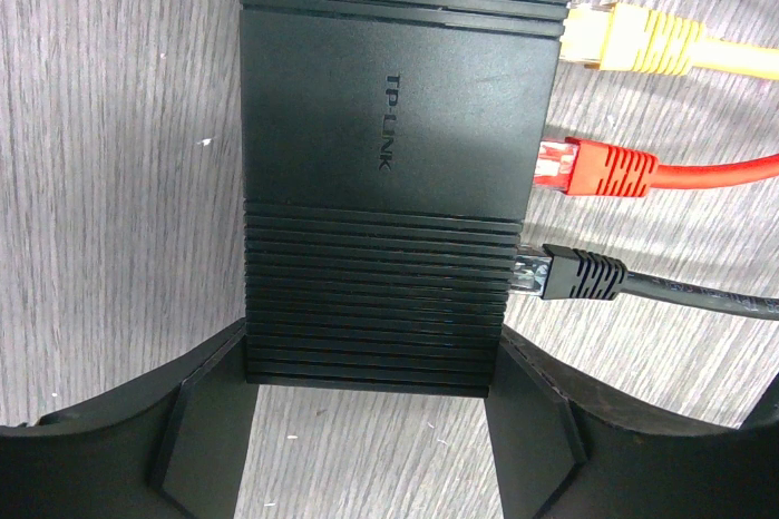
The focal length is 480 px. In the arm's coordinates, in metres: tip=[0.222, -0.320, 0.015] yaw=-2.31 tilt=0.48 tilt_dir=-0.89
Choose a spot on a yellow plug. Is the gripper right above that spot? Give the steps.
Yellow plug: pixel (629, 39)
Where the gripper would land: (366, 327)
Error right in the picture ≈ 0.057 m
Error up in the picture ≈ 0.080 m
Picture right, in the arm's axes = (cos(yaw), sin(yaw)) = (cos(-2.31), sin(-2.31)) = (-0.674, -0.739)
Picture up, in the arm's axes = (-sin(yaw), cos(yaw)) = (0.739, -0.674)
Move = error right × picture right + error up × picture up = 0.057 × (-0.674, -0.739) + 0.080 × (0.739, -0.674) = (0.021, -0.096) m
Target = tip + move = (0.222, -0.320) + (0.021, -0.096) = (0.243, -0.416) m
Distance to move = √(0.021² + (-0.096)²) = 0.098 m
Lined up (within 0.02 m)? 0.098 ≥ 0.02, so no
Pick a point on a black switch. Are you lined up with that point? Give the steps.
Black switch: pixel (383, 167)
Where the gripper would land: (366, 327)
Error right in the picture ≈ 0.003 m
Error up in the picture ≈ 0.055 m
Picture right, in the arm's axes = (cos(yaw), sin(yaw)) = (cos(-2.31), sin(-2.31)) = (-0.674, -0.739)
Picture up, in the arm's axes = (-sin(yaw), cos(yaw)) = (0.739, -0.674)
Move = error right × picture right + error up × picture up = 0.003 × (-0.674, -0.739) + 0.055 × (0.739, -0.674) = (0.039, -0.039) m
Target = tip + move = (0.222, -0.320) + (0.039, -0.039) = (0.261, -0.359) m
Distance to move = √(0.039² + (-0.039)²) = 0.055 m
Lined up (within 0.02 m)? 0.055 ≥ 0.02, so no
